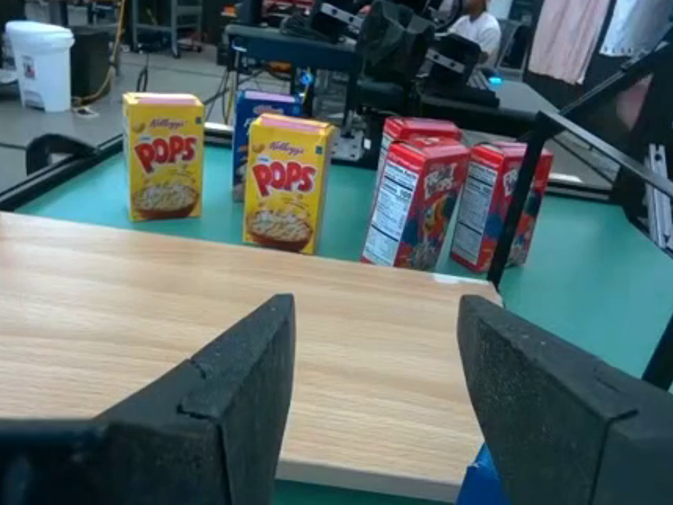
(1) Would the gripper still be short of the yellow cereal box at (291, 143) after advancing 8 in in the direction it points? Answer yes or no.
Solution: yes
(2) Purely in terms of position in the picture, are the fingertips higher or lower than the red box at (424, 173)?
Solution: lower
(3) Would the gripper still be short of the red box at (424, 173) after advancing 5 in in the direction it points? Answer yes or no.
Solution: yes
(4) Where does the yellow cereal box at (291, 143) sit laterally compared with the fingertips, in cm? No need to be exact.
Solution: 5 cm left
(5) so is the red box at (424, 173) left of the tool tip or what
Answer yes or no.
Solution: no
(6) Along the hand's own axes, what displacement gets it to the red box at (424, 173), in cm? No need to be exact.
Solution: 6 cm right, 5 cm down, 32 cm forward
